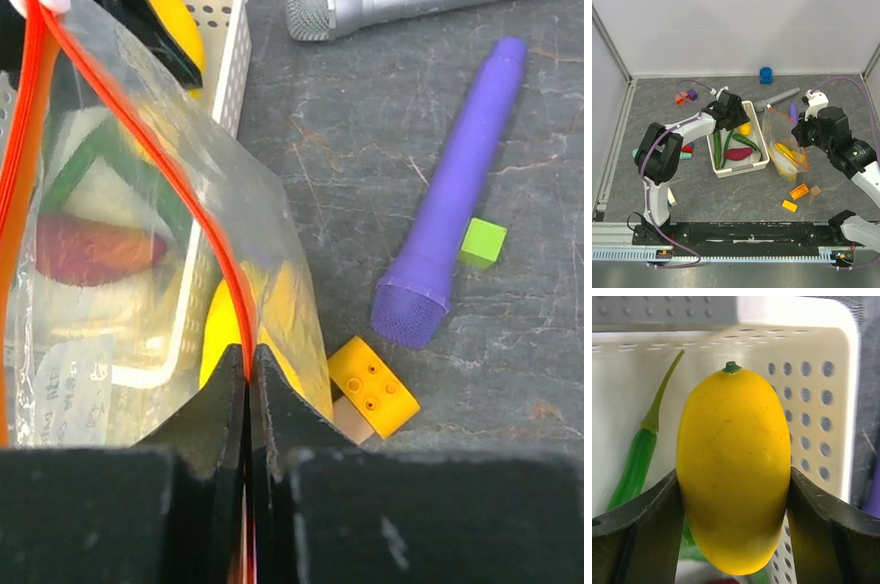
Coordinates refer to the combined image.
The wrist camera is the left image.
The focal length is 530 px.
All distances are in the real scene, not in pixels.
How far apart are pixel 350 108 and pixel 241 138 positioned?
8.7 cm

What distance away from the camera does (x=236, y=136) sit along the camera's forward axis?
0.404 meters

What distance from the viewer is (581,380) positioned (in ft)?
1.201

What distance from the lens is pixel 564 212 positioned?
387 mm

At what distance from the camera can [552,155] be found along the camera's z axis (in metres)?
0.395

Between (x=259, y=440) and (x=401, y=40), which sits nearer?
(x=259, y=440)

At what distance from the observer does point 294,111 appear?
0.416 meters

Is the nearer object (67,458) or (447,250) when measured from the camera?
(67,458)

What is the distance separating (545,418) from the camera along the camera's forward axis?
363 millimetres

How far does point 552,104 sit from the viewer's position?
1.316 ft

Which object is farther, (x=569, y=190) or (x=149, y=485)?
(x=569, y=190)

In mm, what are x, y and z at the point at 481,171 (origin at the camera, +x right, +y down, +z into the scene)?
(127, -81, 365)

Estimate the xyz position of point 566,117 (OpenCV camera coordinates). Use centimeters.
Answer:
(20.0, -12.8, 39.9)

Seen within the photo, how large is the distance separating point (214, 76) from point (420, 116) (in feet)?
0.517

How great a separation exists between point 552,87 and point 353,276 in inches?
8.11

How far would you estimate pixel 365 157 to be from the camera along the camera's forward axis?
1.328ft

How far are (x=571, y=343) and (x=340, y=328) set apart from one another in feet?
0.509
